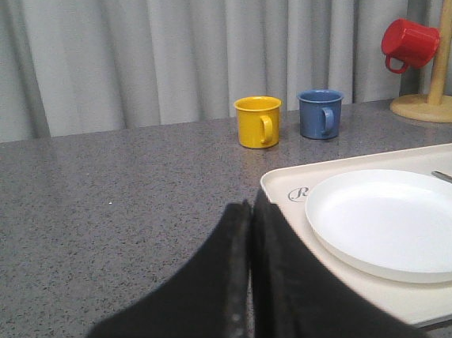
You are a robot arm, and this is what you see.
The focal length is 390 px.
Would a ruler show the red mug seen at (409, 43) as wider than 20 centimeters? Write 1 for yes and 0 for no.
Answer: 0
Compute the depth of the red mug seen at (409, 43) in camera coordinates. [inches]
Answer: 26.8 inches
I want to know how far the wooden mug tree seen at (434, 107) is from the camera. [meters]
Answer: 0.758 meters
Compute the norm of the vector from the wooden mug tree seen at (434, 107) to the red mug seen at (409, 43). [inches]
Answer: 5.9 inches
